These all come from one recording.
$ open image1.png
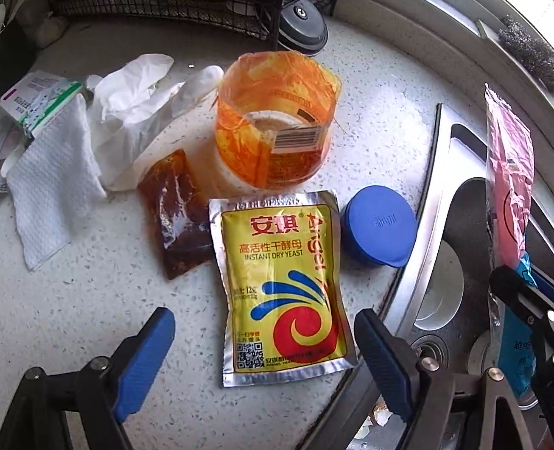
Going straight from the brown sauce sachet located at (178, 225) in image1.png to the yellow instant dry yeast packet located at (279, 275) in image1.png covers 2.3 in.
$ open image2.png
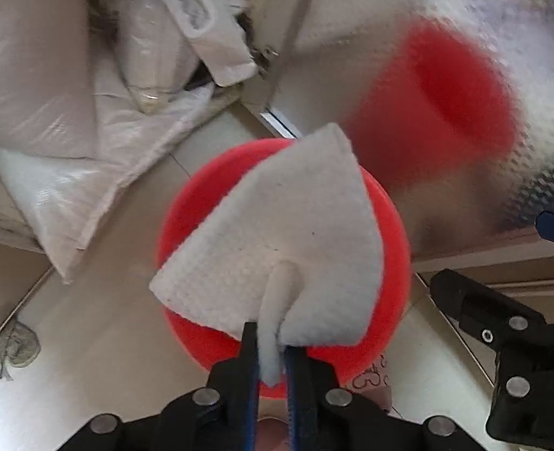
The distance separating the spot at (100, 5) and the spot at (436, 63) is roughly 14.1 in.
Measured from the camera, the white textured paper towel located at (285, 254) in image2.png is 3.8 in away.
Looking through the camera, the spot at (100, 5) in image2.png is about 11.1 in away.
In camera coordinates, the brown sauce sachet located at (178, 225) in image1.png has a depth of 5.0 in.
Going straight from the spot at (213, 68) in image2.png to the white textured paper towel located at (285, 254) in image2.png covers 13.9 in.
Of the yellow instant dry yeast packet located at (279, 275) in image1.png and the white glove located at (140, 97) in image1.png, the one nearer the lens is the yellow instant dry yeast packet.
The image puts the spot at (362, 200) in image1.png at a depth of 5.2 in.
